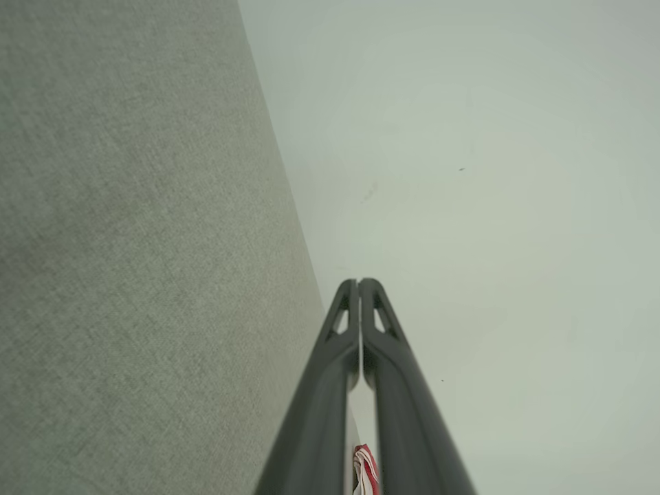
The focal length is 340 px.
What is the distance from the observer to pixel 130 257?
154 mm

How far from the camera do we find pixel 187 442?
0.18 m

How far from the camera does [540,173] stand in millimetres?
463

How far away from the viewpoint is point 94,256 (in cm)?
13.9

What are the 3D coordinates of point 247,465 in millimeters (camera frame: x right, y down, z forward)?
(-55, 146, 231)

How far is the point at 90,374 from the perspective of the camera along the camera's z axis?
0.13 meters

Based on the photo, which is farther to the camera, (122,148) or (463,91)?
(463,91)

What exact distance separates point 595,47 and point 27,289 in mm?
559

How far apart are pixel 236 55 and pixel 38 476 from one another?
291 mm

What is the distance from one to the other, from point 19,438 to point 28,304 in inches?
1.69

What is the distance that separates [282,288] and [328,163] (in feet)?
0.97

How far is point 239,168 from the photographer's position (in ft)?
0.84

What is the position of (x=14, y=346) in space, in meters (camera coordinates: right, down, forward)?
(-0.102, 0.032, 0.111)

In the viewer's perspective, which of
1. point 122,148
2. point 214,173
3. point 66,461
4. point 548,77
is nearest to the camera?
point 66,461

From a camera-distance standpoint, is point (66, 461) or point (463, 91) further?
point (463, 91)

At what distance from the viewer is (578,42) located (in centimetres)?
37.8

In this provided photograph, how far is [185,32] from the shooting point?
0.684ft
